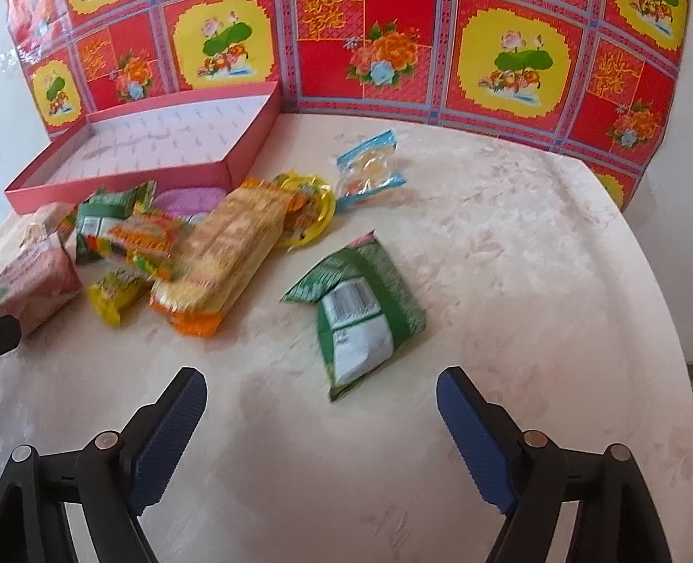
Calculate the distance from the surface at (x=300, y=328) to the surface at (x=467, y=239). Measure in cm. about 11.5 centimetres
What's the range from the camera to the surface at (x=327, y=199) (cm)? about 18.9 centimetres
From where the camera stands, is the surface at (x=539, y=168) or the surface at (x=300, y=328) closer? the surface at (x=300, y=328)
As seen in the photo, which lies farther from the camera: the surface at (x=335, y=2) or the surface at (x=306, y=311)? the surface at (x=335, y=2)
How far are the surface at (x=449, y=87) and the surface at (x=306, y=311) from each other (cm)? about 26.5 centimetres
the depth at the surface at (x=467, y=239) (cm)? about 19.6 centimetres
